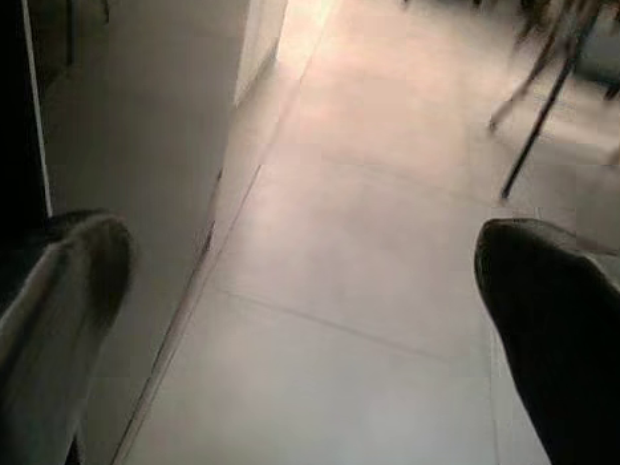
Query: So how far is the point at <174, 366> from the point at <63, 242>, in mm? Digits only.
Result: 929
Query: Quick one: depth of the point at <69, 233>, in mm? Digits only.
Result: 78
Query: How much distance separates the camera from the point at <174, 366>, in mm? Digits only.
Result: 949
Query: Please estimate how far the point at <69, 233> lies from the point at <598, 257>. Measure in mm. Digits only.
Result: 75
